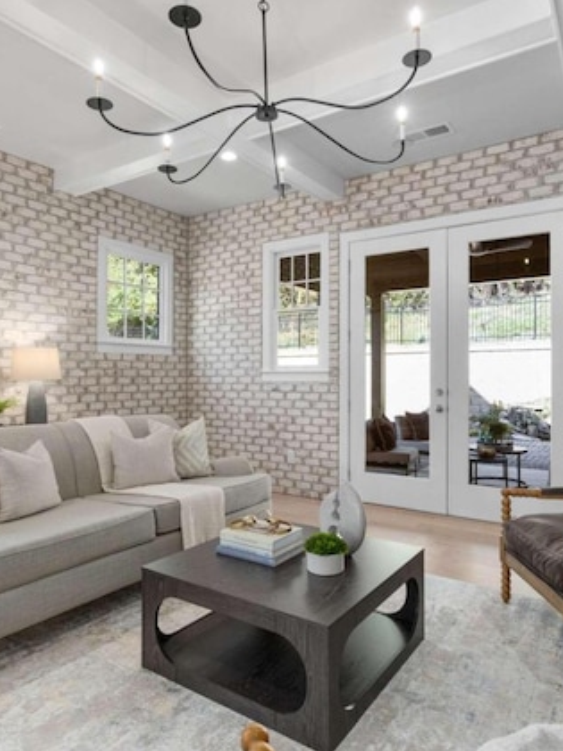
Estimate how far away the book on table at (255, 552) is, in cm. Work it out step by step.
Edges: (217, 551), (304, 549)
True size ≈ 36.9 cm
Apparent size = √((304 − 217)² + (551 − 549)²) = 87 px
Focal length ≈ 540 px
Depth = focal length × true size / apparent size = 540 × 36.9 / 87 = 229.0 cm
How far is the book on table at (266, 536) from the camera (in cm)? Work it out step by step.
Edges: (220, 530), (303, 536)
True size ≈ 35.6 cm
Apparent size = √((303 − 220)² + (536 − 530)²) = 83 px
Depth = focal length × true size / apparent size = 540 × 35.6 / 83 = 231.6 cm
